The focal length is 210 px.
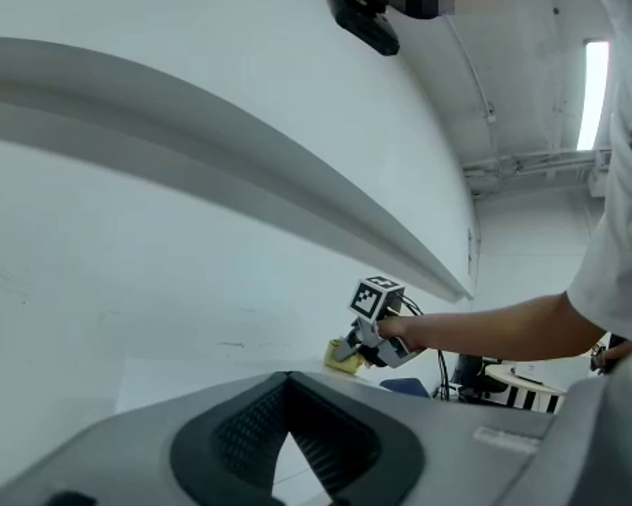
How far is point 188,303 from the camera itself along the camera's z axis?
0.408 metres

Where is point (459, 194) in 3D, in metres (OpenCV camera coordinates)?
(1.476, -0.611, 1.960)

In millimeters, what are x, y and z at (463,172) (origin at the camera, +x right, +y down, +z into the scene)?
(1974, -1082, 2484)

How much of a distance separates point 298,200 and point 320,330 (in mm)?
451

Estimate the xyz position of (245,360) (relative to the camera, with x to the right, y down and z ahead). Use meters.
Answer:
(-0.186, 0.293, 0.492)

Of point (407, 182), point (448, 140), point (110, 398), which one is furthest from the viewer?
point (448, 140)

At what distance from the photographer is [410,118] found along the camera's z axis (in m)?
1.097

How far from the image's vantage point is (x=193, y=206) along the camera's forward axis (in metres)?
0.431

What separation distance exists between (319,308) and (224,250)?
38.1 cm

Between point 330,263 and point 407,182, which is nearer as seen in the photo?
point 330,263

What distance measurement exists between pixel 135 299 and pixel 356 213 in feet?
2.508

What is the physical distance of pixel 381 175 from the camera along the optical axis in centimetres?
75.3

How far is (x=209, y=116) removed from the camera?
14.98 inches

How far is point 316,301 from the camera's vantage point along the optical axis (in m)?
0.693

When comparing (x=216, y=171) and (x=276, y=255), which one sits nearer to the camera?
(x=216, y=171)

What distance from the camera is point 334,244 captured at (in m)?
0.774

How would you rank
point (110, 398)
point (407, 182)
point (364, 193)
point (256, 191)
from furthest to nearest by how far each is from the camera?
point (407, 182) > point (364, 193) > point (256, 191) > point (110, 398)

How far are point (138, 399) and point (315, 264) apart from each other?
0.595 meters

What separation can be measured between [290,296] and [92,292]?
1.670 ft

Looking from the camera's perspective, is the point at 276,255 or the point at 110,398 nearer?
the point at 110,398

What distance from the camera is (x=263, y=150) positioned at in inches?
19.85

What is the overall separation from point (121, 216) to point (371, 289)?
0.525 metres

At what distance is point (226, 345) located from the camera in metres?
0.460
